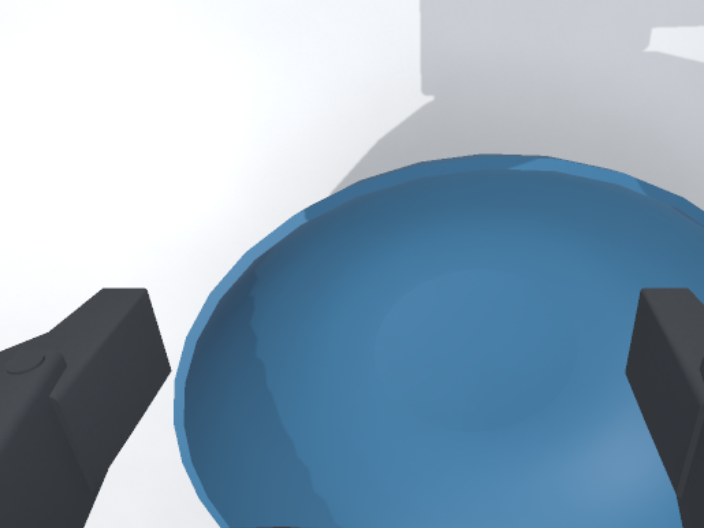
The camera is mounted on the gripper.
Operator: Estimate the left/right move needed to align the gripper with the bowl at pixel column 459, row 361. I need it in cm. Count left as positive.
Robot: -1.6
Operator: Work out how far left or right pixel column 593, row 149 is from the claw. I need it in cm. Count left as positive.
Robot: -5.7
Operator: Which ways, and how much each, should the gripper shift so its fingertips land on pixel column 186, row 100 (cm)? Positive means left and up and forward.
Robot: [7.1, 1.8, 9.0]
